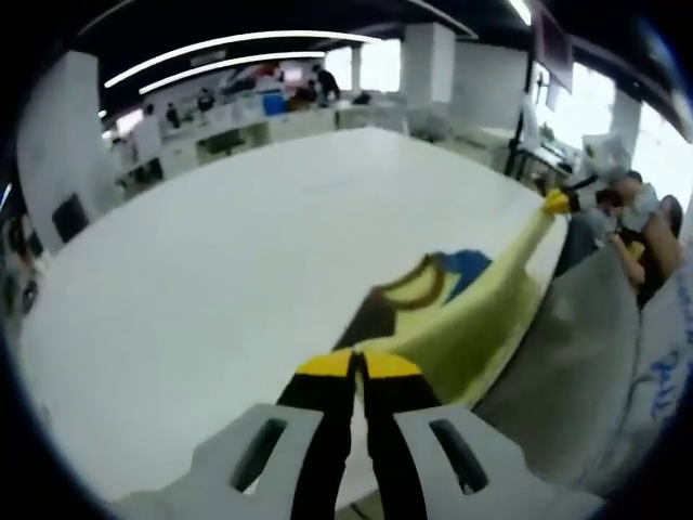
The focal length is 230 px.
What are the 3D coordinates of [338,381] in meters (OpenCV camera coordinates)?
(-0.007, 0.050, 0.081)

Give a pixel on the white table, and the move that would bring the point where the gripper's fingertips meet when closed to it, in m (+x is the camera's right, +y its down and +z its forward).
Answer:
[248,248], offset (-0.201, -0.062, 0.282)

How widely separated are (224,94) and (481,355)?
6024mm

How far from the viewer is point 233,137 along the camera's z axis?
8.193 ft

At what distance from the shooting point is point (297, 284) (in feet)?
1.134

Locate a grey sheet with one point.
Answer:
(573, 346)

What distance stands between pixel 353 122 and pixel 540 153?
2339 mm

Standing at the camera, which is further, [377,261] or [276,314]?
[377,261]

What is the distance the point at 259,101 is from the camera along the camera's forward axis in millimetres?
1854

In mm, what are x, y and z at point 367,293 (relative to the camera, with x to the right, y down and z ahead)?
(18, 56, 335)

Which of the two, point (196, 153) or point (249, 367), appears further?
point (196, 153)

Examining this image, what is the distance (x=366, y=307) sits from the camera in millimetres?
313

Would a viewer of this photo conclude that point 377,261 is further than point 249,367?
Yes

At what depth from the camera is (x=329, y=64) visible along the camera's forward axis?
401.0 cm

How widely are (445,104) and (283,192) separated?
369.5 cm

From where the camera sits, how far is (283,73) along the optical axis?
367.2cm

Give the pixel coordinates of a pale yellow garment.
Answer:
[475,314]

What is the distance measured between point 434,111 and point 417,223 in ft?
11.870

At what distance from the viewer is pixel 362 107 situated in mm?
2421

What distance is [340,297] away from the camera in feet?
1.080
